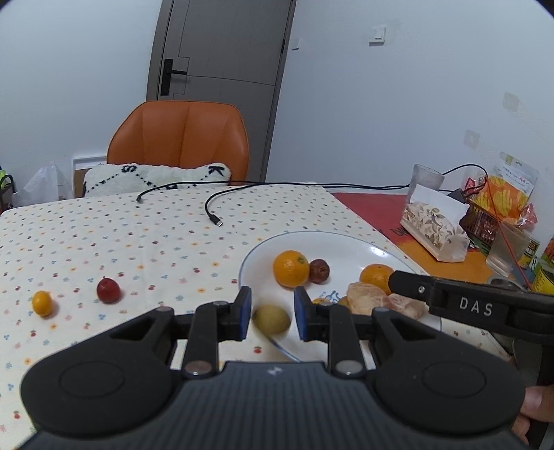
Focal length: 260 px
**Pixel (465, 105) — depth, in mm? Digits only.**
603

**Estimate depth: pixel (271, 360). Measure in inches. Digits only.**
7.7

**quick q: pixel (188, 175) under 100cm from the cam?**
Yes.

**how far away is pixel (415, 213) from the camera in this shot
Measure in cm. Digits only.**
46.1

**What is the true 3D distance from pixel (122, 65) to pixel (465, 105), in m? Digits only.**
1.715

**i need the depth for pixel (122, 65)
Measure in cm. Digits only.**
109.5

